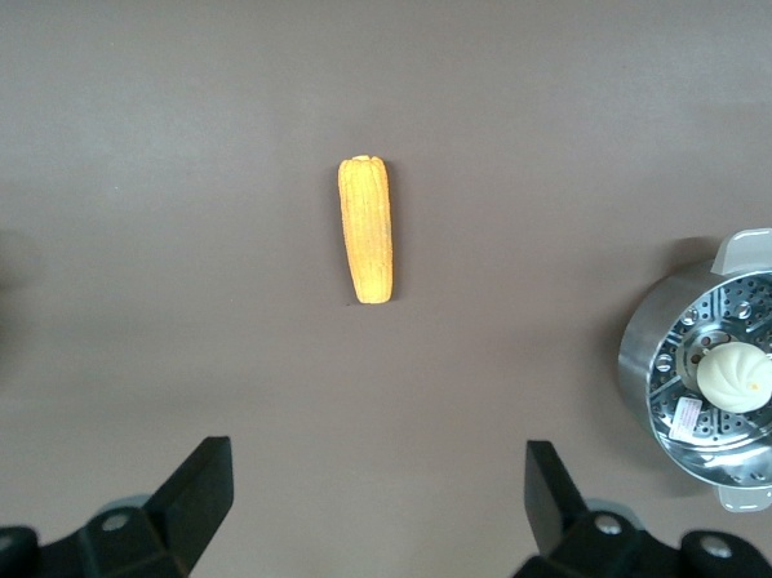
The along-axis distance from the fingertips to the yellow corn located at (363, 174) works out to 14 in.
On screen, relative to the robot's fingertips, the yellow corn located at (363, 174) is higher.
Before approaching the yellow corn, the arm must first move 2 in to the left and 5 in up.
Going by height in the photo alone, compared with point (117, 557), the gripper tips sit higher.
